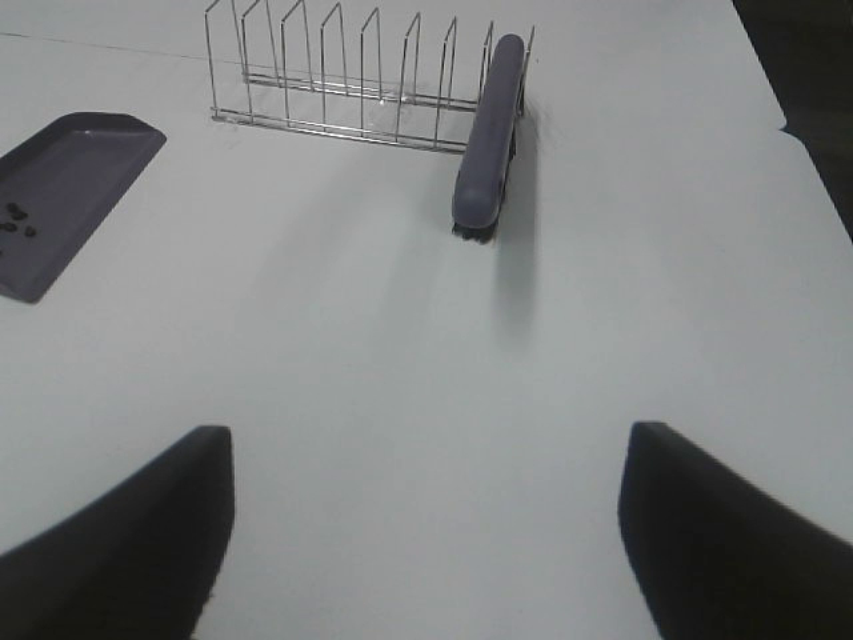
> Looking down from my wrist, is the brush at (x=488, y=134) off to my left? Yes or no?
No
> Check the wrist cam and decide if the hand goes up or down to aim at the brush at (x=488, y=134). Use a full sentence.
Aiming the end effector at the brush at (x=488, y=134) requires, in the camera image, a move up.
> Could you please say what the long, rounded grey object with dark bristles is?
It is a brush.
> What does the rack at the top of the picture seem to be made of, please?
It seems to be made of metal wire.
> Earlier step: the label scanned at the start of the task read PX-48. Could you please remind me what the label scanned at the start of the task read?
The label read PX-48.
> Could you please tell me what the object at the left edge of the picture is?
It is a shallow dustpan-like tray with a few small dark bits in it.
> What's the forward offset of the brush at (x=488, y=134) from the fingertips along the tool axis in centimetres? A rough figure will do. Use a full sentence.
In the gripper's forward direction, the gap from the tips to the brush at (x=488, y=134) measures 38 centimeters.
